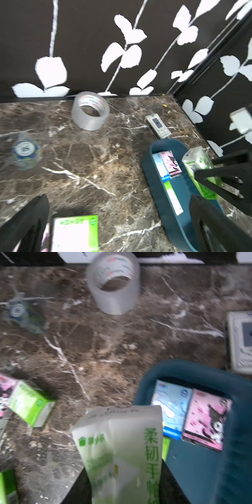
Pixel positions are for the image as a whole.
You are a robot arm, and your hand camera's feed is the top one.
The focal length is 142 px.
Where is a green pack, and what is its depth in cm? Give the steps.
Position in the image: (75, 233)
Edges: (52, 233), (98, 233)
Span in pixels = 98 − 52 = 46 px
Physical span ≈ 7.4 cm
Depth = focal length × physical span ÷ span in pixels = 142 × 7.4 ÷ 46 = 22.8 cm
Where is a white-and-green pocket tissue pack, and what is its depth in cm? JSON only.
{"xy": [198, 161], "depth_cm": 23.8}
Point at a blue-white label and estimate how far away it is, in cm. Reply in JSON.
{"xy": [24, 150], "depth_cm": 24.8}
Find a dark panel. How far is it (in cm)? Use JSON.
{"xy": [158, 125], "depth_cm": 51.8}
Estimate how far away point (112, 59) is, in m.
0.424
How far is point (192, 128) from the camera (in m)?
0.665
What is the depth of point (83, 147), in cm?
35.7
